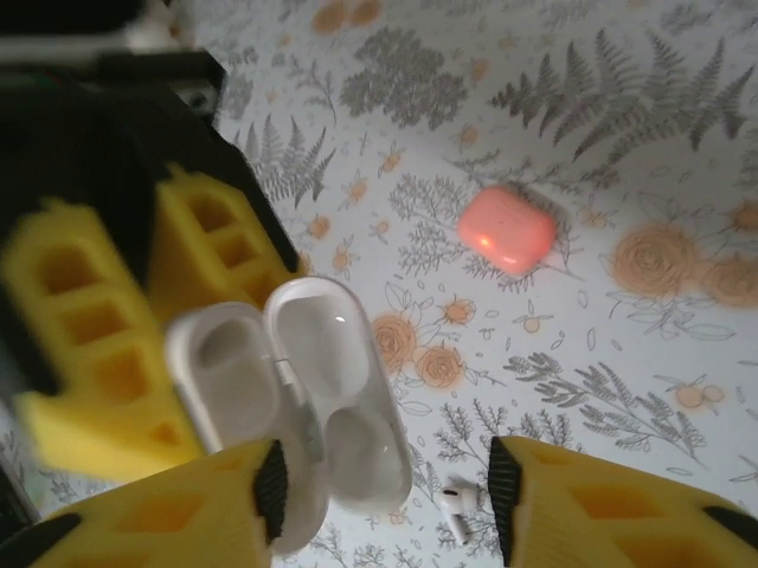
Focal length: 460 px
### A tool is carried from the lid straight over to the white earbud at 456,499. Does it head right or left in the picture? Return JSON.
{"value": "right"}

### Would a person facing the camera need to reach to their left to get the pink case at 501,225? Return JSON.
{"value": "yes"}

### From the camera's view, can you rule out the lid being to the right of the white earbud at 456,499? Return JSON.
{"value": "yes"}

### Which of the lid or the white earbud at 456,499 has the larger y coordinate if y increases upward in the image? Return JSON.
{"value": "the lid"}

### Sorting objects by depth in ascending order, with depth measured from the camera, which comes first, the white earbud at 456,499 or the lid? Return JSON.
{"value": "the lid"}

